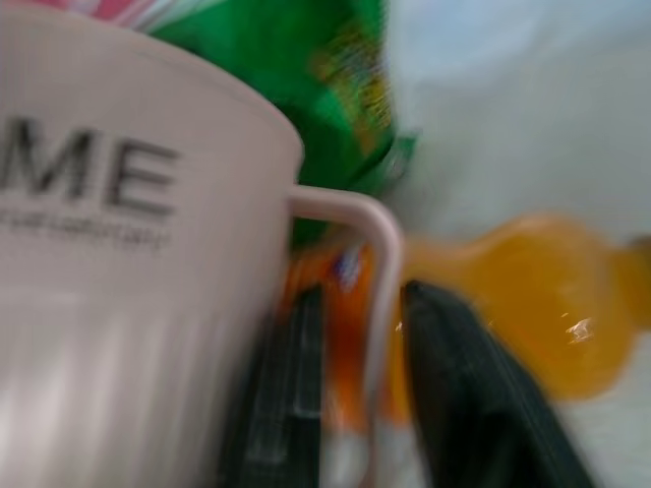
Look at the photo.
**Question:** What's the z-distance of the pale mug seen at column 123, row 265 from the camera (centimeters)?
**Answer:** about 6.3 centimetres

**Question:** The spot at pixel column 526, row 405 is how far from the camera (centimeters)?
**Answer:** about 6.1 centimetres

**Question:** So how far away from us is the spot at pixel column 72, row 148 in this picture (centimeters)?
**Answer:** about 6.2 centimetres

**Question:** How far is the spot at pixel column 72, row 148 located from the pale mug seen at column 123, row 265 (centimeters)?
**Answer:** about 2.0 centimetres

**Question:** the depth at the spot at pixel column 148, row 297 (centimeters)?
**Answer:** about 6.4 centimetres

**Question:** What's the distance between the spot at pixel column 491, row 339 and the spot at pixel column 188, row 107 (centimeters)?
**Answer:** about 6.7 centimetres

